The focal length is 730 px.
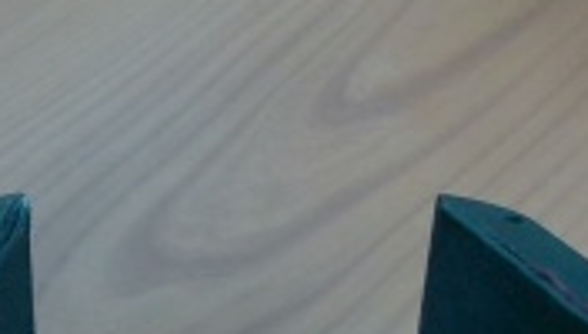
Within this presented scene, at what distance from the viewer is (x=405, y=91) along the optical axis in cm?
22.2

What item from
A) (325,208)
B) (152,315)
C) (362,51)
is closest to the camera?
(152,315)

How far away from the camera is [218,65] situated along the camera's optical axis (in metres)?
0.21

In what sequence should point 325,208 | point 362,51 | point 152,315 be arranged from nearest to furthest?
1. point 152,315
2. point 325,208
3. point 362,51

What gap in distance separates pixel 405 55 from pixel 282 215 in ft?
0.22

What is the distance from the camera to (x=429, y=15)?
23.7 cm

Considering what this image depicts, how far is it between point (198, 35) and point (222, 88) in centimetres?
2.0

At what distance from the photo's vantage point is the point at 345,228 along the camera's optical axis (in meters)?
0.20

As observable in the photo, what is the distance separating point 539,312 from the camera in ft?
0.27

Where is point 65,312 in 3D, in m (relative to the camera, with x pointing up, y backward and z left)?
(-0.036, -0.169, 0.056)

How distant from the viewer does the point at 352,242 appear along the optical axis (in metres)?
0.20

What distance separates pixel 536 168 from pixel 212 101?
93 millimetres

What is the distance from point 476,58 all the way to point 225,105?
0.08 m

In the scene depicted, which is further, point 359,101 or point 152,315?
point 359,101

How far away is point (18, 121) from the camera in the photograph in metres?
0.19

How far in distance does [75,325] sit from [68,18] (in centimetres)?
9.3

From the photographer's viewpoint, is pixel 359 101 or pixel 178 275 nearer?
pixel 178 275

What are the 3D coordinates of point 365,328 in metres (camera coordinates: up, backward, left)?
(-0.041, -0.186, -0.017)

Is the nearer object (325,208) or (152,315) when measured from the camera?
(152,315)

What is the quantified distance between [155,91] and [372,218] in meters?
0.07

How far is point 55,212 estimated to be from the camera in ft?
0.59

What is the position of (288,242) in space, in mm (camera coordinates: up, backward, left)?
(-20, -192, 2)

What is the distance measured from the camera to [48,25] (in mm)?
206
